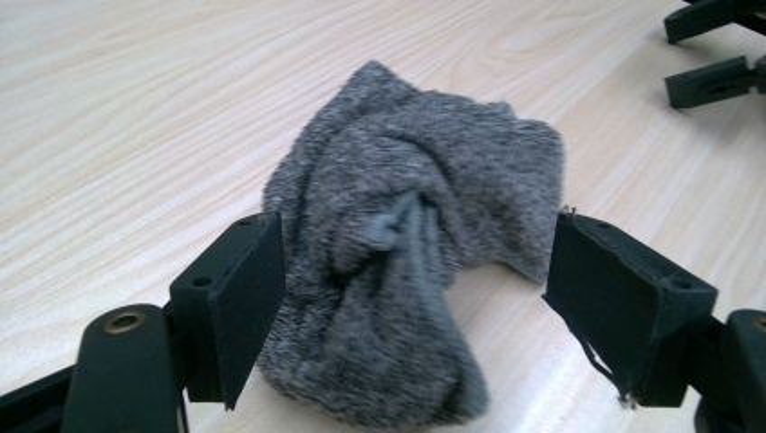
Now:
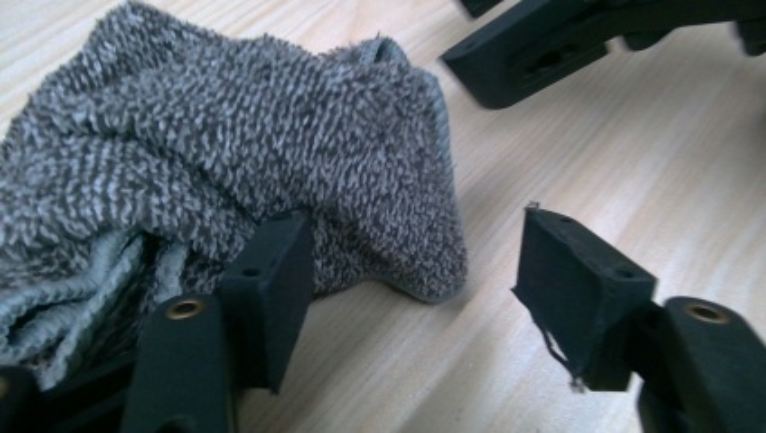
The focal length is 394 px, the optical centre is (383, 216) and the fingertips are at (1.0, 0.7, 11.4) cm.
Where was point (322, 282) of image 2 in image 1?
[473, 256]
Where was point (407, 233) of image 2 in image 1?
[544, 228]
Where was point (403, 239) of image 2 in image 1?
[541, 232]
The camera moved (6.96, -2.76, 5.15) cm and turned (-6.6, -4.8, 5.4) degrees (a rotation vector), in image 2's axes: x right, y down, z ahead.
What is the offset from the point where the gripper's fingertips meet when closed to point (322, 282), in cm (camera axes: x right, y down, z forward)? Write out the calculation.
Same point in image 1: (473, 256)
Lens distortion: small
Without the rotation = (473, 256) rotated by (6.6, 4.8, -5.4) degrees = (509, 201)
Parallax in x = 509 - 322 = 187 px
Pixels from centre = 509 - 383 = 126 px
Depth = (focal length × move right - pixels from centre × move ahead) / parallax = (394 × 6.96 - 126 × 5.15) / 187 = (2742.24 - 648.9) / 187 = 2093.34 / 187 = 11.2 cm
Right of the camera = (x - centre x) × depth / focal length = (322 - 383) × 11.2 / 394 = -1.7 cm
Down from the camera = (y - centre y) × depth / focal length = (282 - 216) × 11.2 / 394 = 1.9 cm
From the fingertips = (right, down, depth) - fingertips = (-1.7, 1.9, 11.2) - (1.0, 0.7, 11.4) = (-2.7, 1.2, -0.2) cm
Is that point where the fingertips would close? maybe
